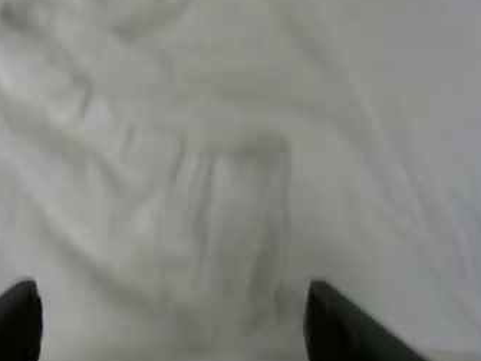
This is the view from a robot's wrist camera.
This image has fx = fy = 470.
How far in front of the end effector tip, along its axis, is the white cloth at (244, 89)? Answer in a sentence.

Along the gripper's pointing direction, the white cloth at (244, 89) lies ahead of the fingertips by 15.6 centimeters.

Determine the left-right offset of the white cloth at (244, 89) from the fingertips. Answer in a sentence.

The lateral move that lines the hand up with the white cloth at (244, 89) is 3.5 centimeters right.

